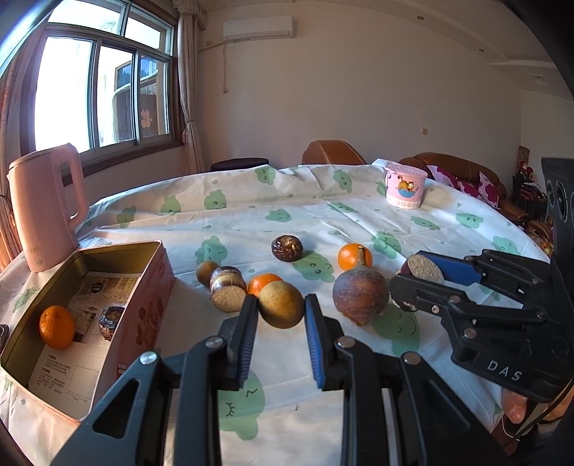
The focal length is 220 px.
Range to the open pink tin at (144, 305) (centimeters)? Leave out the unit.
14.8
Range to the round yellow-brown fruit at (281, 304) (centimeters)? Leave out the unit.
10.8
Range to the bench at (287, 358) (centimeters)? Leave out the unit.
14.5
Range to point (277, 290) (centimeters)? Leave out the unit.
11.3
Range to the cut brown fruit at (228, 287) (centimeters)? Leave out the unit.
17.7
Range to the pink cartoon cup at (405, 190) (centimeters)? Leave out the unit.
40.5
